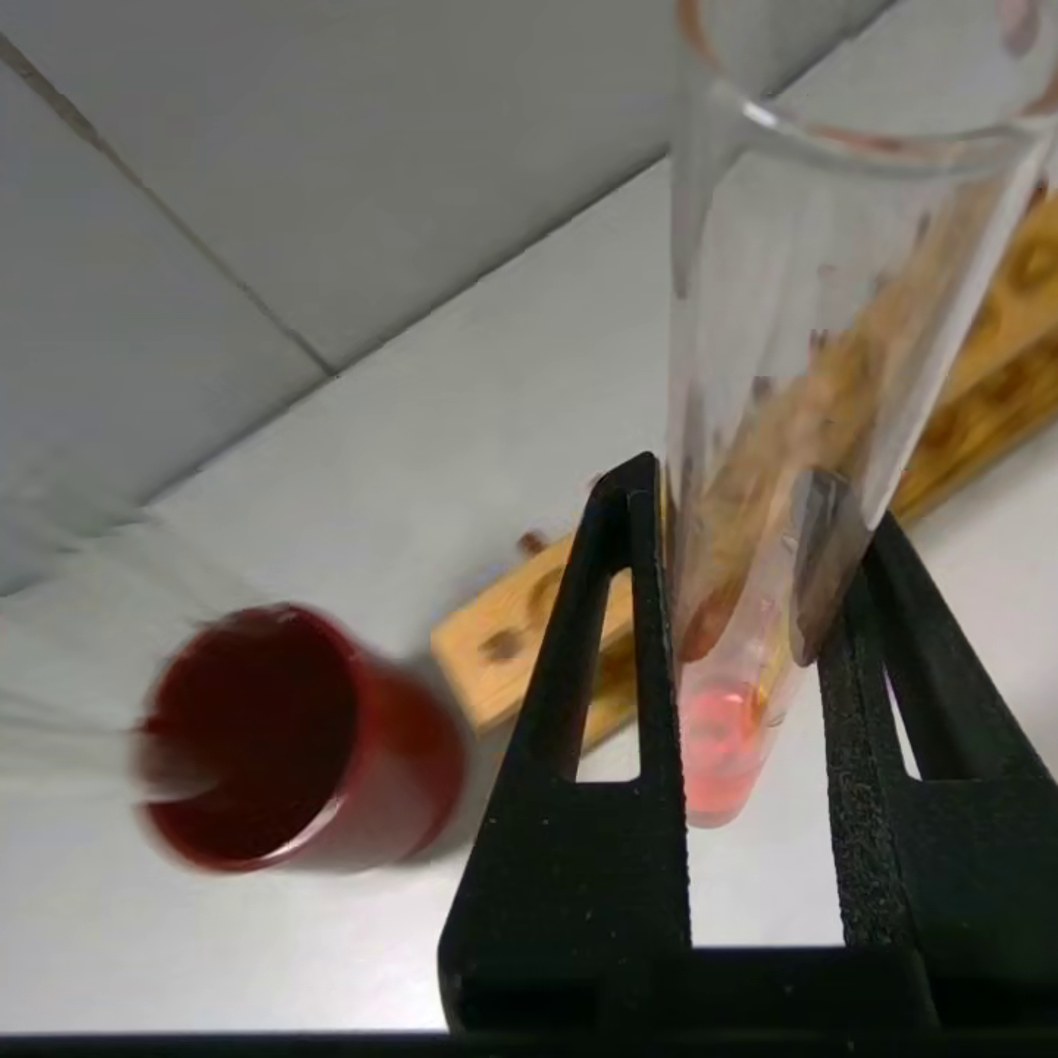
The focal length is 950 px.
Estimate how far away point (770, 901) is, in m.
0.321
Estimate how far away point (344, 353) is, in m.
0.439
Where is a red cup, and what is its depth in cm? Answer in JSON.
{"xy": [322, 736], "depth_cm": 34.3}
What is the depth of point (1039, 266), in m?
0.295
